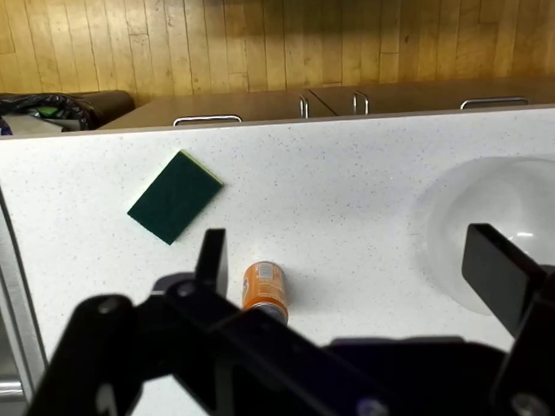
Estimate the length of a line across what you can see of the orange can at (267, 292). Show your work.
Physical size: about 5.2 cm
Edge pixels: (243, 292), (285, 292)
Apparent size = 285 - 243 = 42 px
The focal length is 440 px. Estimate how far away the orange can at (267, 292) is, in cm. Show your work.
Depth = focal length * physical size / apparent size = 440 * 5.2 / 42 = 54.5 cm
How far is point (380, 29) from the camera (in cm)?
140.8
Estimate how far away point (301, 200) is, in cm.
58.5
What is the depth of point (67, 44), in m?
1.395
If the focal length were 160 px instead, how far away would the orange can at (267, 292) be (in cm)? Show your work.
Depth = focal length * physical size / apparent size = 160 * 5.2 / 42 = 19.8 cm
